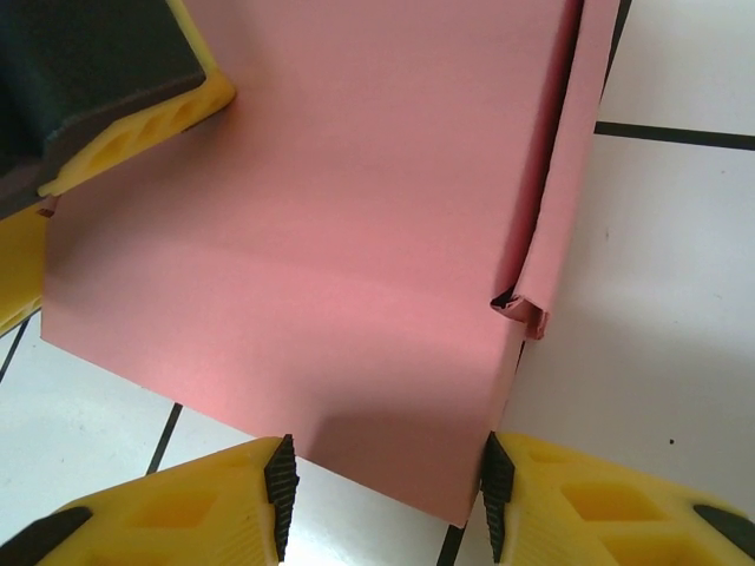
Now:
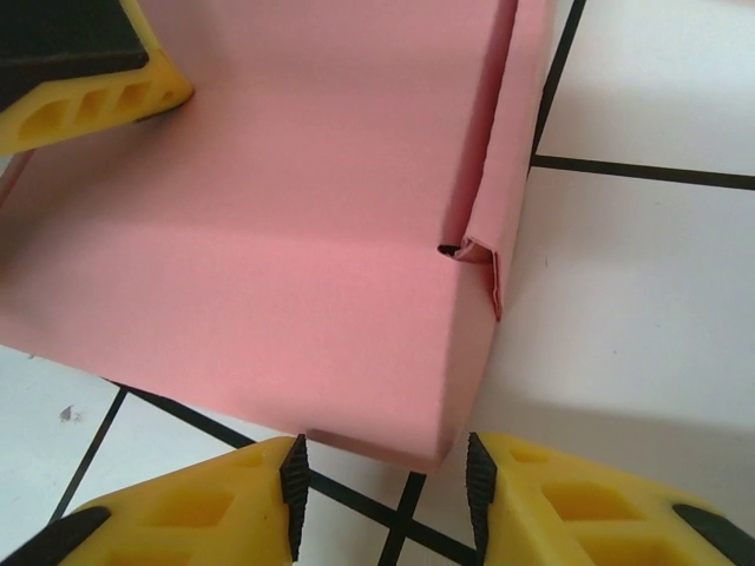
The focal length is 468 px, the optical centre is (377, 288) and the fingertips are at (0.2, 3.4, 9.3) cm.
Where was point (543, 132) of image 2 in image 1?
[604, 96]
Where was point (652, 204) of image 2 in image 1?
[718, 173]
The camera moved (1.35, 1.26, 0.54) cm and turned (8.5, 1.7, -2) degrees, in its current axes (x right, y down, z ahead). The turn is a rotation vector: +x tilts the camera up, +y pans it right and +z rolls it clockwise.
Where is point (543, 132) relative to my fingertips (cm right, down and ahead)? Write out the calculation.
Match in image 1: (604, 96)
Lens distortion: small
With the camera's turn undone = (604, 96) rotated by (-8.5, -1.7, 2) degrees = (582, 182)
Parallax in y = 182 - 132 = 50 px
Pixels from centre = 182 - 288 = -106 px
Depth = (focal length * move down - pixels from centre * move ahead) / parallax = (468 * 1.26 - (-106) * 0.54) / 50 = (589.68 - (-57.24)) / 50 = 646.92 / 50 = 12.9 cm
Right of the camera = (x - centre x) * depth / focal length = (543 - 377) * 12.9 / 468 = 4.6 cm
Down from the camera = (y - centre y) * depth / focal length = (132 - 288) * 12.9 / 468 = -4.3 cm
From the fingertips = (right, down, depth) - fingertips = (4.6, -4.3, 12.9) - (0.2, 3.4, 9.3) = (4.4, -7.7, 3.6) cm
Would the fingertips close on that exact spot? no
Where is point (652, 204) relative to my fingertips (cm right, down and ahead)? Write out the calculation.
Match in image 1: (718, 173)
Lens distortion: small
With the camera's turn undone = (718, 173) rotated by (-8.5, -1.7, 2) degrees = (692, 257)
Parallax in y = 257 - 204 = 53 px
Pixels from centre = 257 - 288 = -31 px
Depth = (focal length * move down - pixels from centre * move ahead) / parallax = (468 * 1.26 - (-31) * 0.54) / 53 = (589.68 - (-16.74)) / 53 = 606.42 / 53 = 11.4 cm
Right of the camera = (x - centre x) * depth / focal length = (652 - 377) * 11.4 / 468 = 6.7 cm
Down from the camera = (y - centre y) * depth / focal length = (204 - 288) * 11.4 / 468 = -2.0 cm
From the fingertips = (right, down, depth) - fingertips = (6.7, -2.0, 11.4) - (0.2, 3.4, 9.3) = (6.5, -5.4, 2.1) cm
Would the fingertips close on that exact spot? no
